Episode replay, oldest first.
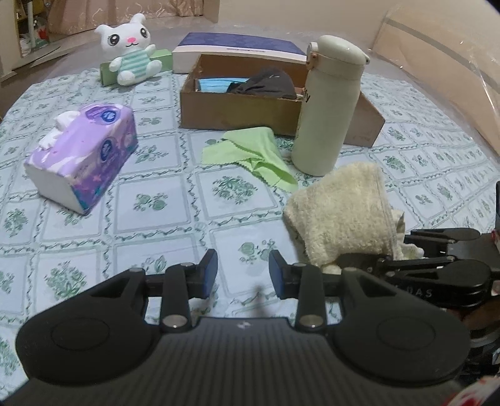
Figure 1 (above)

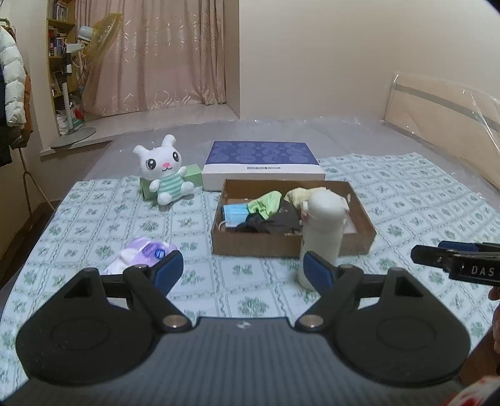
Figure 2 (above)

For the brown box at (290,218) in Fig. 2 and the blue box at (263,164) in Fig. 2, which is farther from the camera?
The blue box

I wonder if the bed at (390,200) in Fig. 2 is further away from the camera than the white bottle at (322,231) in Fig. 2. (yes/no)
Yes

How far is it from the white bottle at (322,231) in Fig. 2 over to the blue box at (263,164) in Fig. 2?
About 16.0 inches

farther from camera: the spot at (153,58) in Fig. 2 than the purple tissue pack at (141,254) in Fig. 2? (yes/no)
Yes

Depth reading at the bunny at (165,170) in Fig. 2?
About 23.5 inches

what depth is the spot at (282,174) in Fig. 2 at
About 25.7 inches

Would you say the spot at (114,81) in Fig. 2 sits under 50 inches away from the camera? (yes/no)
No

